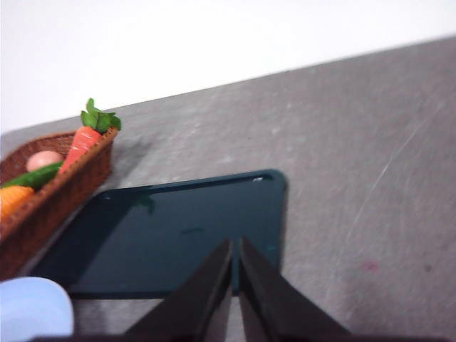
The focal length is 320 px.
<question>Is the flat black tray at <171, 236> left or right of the gripper, and by how much in centimeters? Just the number. Positive means right.</question>
<answer>-6.6</answer>
<question>How much farther forward along the gripper's axis is the flat black tray at <171, 236> than the fingertips in centimeters? Just the number.</question>
<answer>18.4</answer>
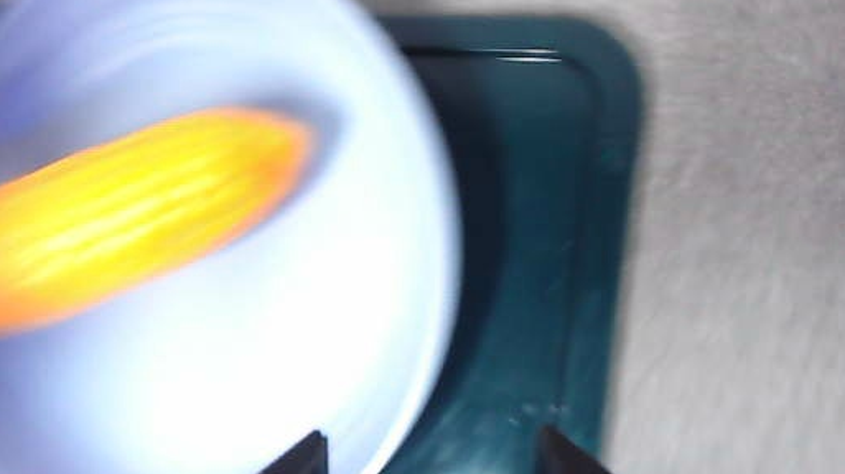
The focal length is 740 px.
<question>Is the plate at <302, 359> left or right of the gripper, and by how much in centimeters? Just the number. Count right as positive.</question>
<answer>-4.3</answer>
<question>How much farther forward along the gripper's axis is the plate at <302, 359> than the fingertips in centimeters? Just the number.</question>
<answer>11.4</answer>
